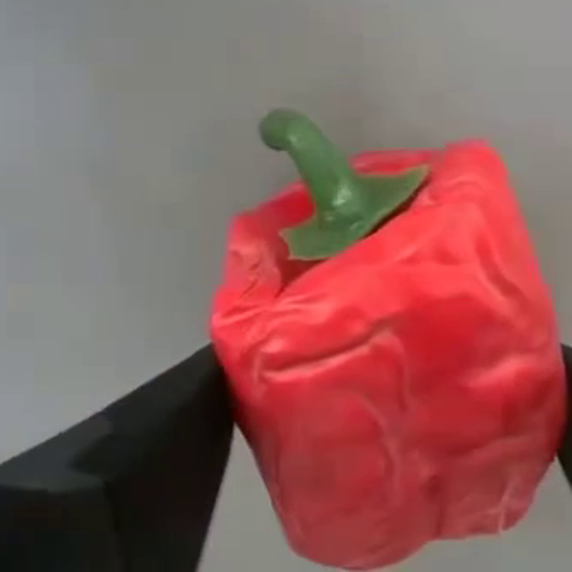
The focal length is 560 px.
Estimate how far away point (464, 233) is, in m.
0.083
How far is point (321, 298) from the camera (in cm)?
8.0
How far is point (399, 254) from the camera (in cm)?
8.2
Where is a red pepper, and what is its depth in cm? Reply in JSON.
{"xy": [387, 384], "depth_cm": 8.1}
